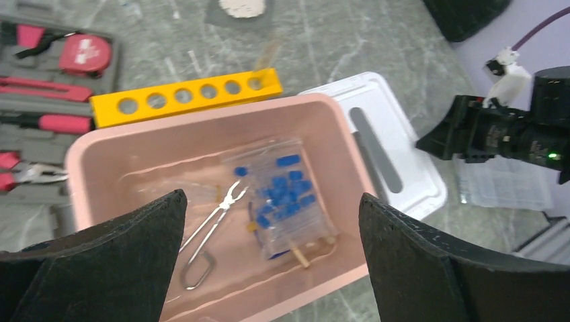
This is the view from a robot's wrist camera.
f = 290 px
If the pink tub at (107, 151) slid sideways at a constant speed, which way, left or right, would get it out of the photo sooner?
left
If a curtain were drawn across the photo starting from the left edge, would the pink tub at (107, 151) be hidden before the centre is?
yes
